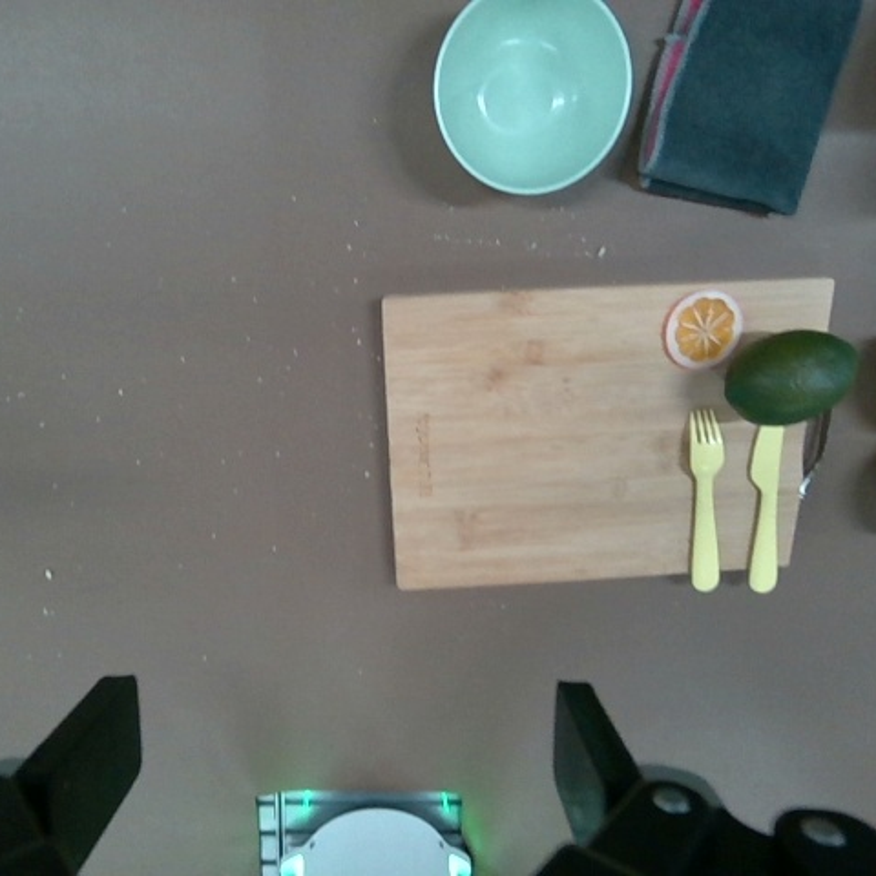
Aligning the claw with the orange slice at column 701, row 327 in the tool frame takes 23.1 centimetres to the right and 10.1 centimetres up.
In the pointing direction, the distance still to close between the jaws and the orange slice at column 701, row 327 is 35.4 centimetres.
